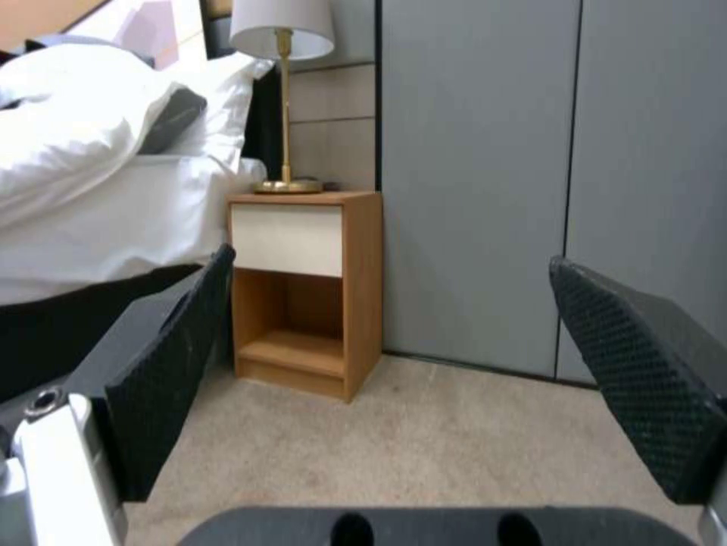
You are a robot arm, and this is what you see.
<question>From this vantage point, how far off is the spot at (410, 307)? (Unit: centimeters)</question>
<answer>~119.0 cm.</answer>
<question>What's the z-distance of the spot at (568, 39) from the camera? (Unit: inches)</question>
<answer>~36.8 in.</answer>
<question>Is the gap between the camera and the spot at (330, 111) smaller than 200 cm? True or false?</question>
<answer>True.</answer>
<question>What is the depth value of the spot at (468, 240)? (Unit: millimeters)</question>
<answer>~1090 mm.</answer>
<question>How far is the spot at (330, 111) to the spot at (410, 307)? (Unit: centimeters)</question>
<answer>~52.8 cm.</answer>
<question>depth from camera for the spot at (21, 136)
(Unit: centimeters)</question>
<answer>~60.5 cm.</answer>
